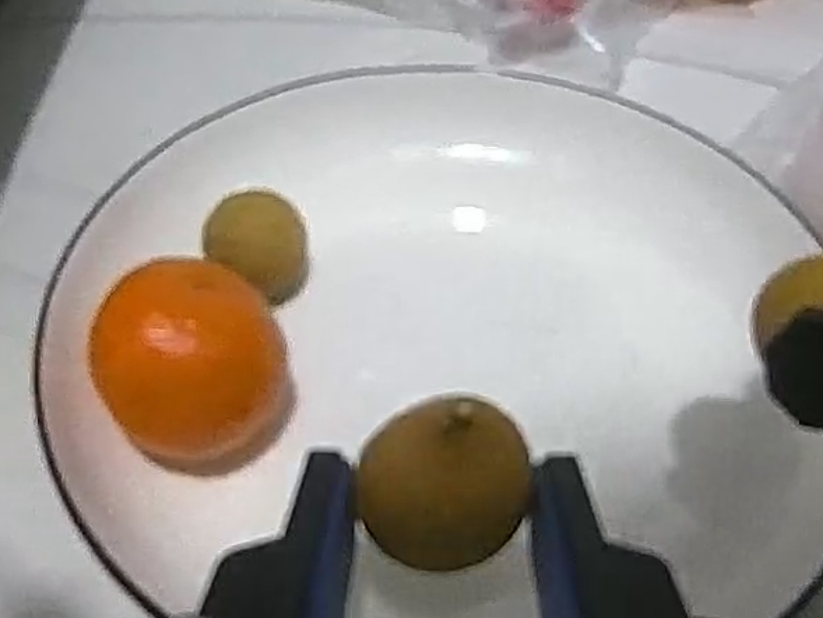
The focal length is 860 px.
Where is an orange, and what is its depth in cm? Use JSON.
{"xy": [189, 353], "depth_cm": 14.6}
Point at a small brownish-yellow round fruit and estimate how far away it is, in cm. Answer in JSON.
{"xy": [445, 478], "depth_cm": 11.2}
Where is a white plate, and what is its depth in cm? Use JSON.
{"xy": [538, 245], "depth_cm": 22.2}
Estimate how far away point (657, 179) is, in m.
0.221
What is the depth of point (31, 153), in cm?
25.3
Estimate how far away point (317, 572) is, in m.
0.094
